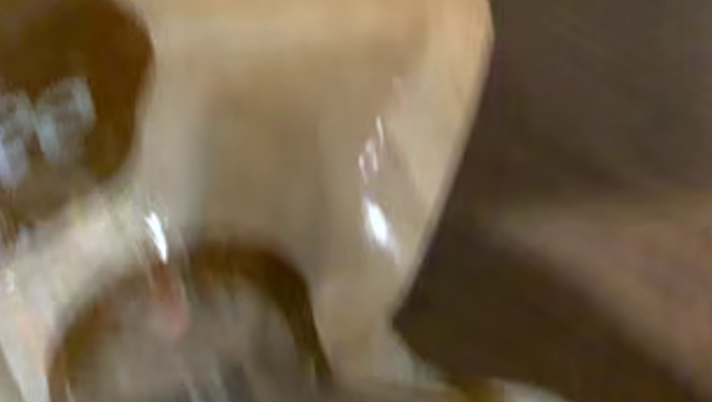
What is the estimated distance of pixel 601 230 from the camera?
151 millimetres

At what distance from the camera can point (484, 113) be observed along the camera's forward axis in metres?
0.150

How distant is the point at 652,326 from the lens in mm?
152

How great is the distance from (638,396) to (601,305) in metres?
0.020

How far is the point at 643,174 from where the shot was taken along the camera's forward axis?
15.2 cm

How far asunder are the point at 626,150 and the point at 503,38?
0.034m

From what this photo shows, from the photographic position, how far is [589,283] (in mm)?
151

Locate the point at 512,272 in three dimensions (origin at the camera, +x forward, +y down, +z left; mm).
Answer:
(150, 14, -31)

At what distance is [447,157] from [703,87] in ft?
0.184

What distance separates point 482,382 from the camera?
14.9 cm

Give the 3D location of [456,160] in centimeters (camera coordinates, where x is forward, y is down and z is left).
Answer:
(15.0, -0.8, -2.0)

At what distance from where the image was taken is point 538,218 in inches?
5.93

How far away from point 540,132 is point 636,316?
4.2 centimetres

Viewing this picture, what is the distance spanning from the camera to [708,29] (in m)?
0.153

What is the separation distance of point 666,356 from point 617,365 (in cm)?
1.1

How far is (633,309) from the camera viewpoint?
15.1 centimetres

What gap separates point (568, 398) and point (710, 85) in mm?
71

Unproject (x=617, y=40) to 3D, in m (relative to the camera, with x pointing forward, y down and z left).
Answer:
(0.152, -0.033, -0.053)
